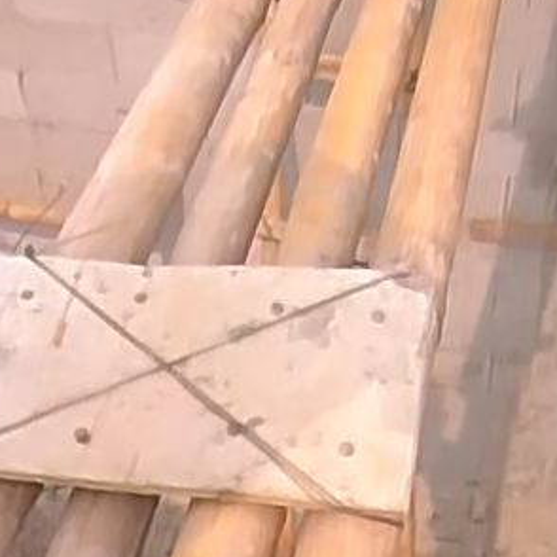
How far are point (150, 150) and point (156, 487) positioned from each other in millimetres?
307

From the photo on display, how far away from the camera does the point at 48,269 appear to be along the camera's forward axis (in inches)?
31.35

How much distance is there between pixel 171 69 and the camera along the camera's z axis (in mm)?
984

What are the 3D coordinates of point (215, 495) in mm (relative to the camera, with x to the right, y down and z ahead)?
(-35, 119, 664)

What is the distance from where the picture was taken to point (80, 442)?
0.693 metres

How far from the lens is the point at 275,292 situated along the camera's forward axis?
0.757m

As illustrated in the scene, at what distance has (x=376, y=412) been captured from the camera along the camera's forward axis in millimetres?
683

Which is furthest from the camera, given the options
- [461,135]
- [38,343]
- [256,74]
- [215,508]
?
[256,74]

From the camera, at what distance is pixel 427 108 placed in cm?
90.5

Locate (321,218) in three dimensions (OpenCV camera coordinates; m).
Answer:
(0.031, -0.043, 0.840)

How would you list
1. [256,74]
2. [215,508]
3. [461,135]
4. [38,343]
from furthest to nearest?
[256,74] > [461,135] > [38,343] > [215,508]

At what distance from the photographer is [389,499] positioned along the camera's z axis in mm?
649

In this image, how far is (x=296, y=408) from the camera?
69.4 centimetres

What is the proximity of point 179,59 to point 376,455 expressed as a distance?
0.456 meters

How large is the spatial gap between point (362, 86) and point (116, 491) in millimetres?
385

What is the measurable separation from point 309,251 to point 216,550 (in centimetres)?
24.5

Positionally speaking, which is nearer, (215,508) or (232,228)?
(215,508)

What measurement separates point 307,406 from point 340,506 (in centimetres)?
6.8

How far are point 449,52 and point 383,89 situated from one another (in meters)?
0.090

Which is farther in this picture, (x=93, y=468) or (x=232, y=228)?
(x=232, y=228)

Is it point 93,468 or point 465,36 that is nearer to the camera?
point 93,468

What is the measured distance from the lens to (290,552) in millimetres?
642

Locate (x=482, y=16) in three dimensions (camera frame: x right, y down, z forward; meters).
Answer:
(0.173, -0.222, 0.966)
